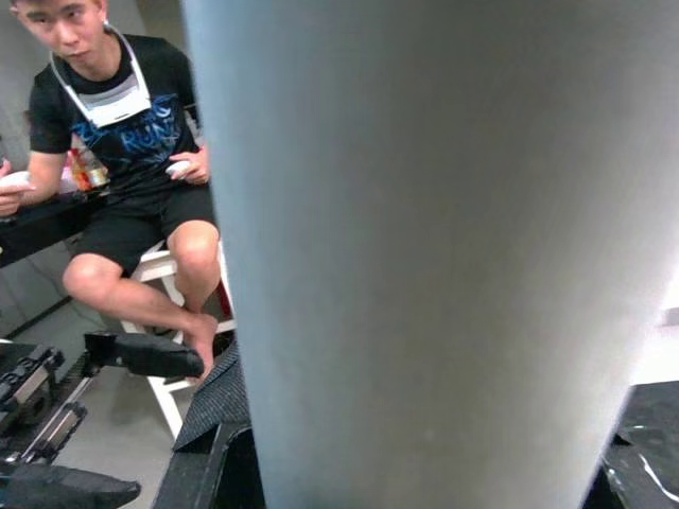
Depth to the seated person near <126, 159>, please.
1.200m
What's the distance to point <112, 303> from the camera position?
1.130m
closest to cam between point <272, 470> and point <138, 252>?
Point <272, 470>
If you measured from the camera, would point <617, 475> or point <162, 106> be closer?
Point <617, 475>
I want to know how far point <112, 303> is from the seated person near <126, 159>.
0.403m
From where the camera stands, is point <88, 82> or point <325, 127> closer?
Point <325, 127>
